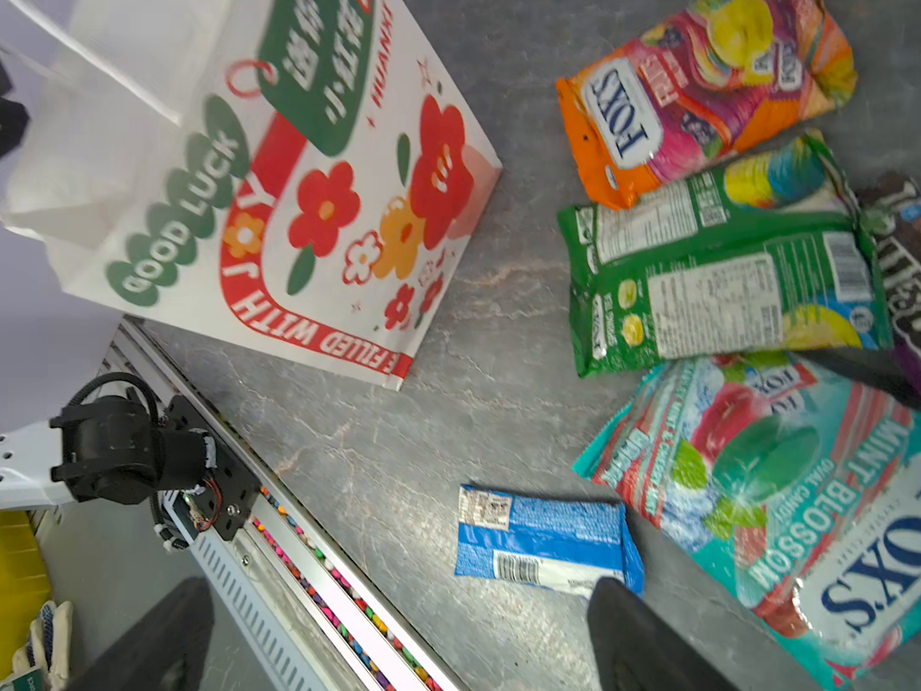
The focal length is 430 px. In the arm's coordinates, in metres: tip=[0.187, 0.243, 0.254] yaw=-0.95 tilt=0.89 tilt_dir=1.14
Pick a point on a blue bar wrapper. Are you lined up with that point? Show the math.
Blue bar wrapper: pixel (541, 542)
Spot straight below the gripper: (572, 524)
Error right in the image ≈ -0.020 m
Error up in the image ≈ -0.011 m
Image right, in the arm's axes = (cos(yaw), sin(yaw)) = (cos(-0.95), sin(-0.95)) = (0.582, -0.813)
Image up, in the arm's axes = (-sin(yaw), cos(yaw)) = (0.813, 0.582)
Move = error right × image right + error up × image up = -0.020 × (0.582, -0.813) + (-0.011) × (0.813, 0.582) = (-0.021, 0.010) m
Goal = tip + move = (0.187, 0.243) + (-0.021, 0.010) = (0.166, 0.253) m
Length of the move = √((-0.021)² + 0.010²) = 0.023 m
Lined up (within 0.02 m)? 0.023 ≥ 0.02, so no
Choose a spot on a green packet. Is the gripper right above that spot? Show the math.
Green packet: pixel (735, 266)
Spot straight below the gripper: (572, 524)
Error right in the image ≈ 0.106 m
Error up in the image ≈ 0.133 m
Image right, in the arm's axes = (cos(yaw), sin(yaw)) = (cos(-0.95), sin(-0.95)) = (0.582, -0.813)
Image up, in the arm's axes = (-sin(yaw), cos(yaw)) = (0.813, 0.582)
Move = error right × image right + error up × image up = 0.106 × (0.582, -0.813) + 0.133 × (0.813, 0.582) = (0.170, -0.009) m
Goal = tip + move = (0.187, 0.243) + (0.170, -0.009) = (0.357, 0.234) m
Length of the move = √(0.170² + (-0.009)²) = 0.170 m
Lined up (within 0.02 m)? 0.170 ≥ 0.02, so no
